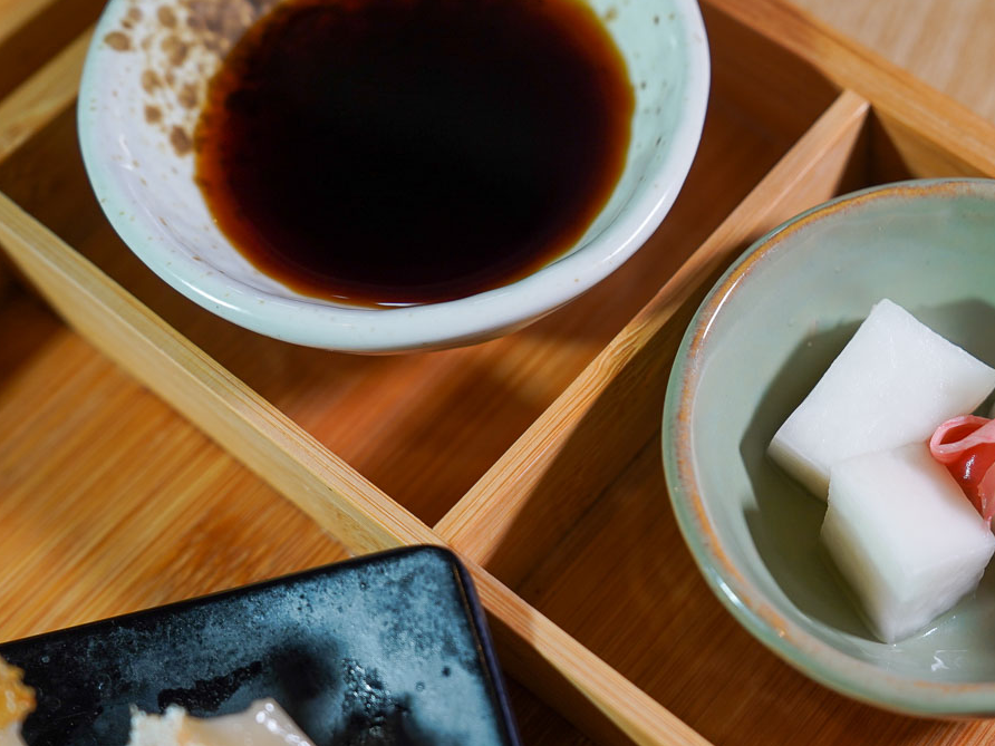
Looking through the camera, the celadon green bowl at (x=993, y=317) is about 0.31 meters away.
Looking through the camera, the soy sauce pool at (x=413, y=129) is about 0.33 meters away.
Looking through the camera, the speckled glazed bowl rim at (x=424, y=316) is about 0.28 meters away.
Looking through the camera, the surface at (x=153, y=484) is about 0.31 meters away.
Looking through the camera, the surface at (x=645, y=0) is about 0.32 meters away.
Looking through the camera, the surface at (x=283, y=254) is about 0.31 meters away.
